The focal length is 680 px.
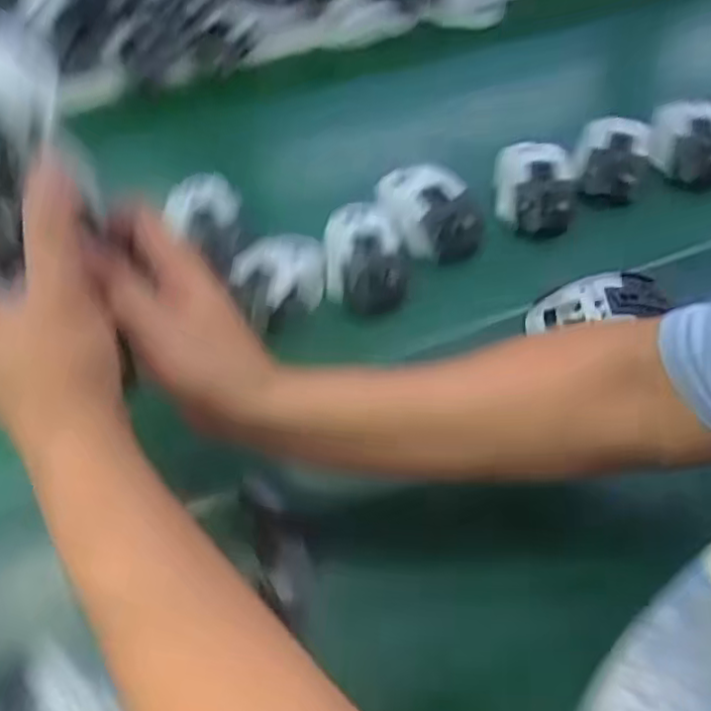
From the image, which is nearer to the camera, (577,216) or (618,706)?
(618,706)

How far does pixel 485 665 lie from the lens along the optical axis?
423 millimetres

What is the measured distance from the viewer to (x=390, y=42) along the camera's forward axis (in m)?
0.720

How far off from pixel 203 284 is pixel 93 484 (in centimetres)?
12.8

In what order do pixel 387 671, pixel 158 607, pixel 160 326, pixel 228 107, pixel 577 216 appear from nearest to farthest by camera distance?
pixel 158 607 < pixel 160 326 < pixel 387 671 < pixel 577 216 < pixel 228 107

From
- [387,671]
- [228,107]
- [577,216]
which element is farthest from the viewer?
[228,107]

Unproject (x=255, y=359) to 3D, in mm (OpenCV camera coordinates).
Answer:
(-53, 2, 363)

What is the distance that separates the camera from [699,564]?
13.14 inches

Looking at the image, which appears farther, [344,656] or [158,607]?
[344,656]

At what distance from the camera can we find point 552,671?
0.420m

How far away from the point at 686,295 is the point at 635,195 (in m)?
0.107

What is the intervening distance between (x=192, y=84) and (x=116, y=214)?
510 mm

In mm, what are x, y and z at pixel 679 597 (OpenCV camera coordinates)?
(164, 122, 343)

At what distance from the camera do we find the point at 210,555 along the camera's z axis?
308 millimetres

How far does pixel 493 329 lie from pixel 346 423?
259 millimetres

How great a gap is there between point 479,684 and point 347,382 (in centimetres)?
21.2

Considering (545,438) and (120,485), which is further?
(545,438)

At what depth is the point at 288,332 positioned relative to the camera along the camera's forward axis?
1.818 ft

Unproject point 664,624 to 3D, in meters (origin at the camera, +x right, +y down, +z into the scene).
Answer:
(0.159, 0.138, 0.349)

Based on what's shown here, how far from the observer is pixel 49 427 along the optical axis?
0.289 m

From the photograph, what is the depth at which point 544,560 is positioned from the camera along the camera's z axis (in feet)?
1.516

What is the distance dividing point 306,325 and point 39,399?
286mm

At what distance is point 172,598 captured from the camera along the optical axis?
0.916 ft
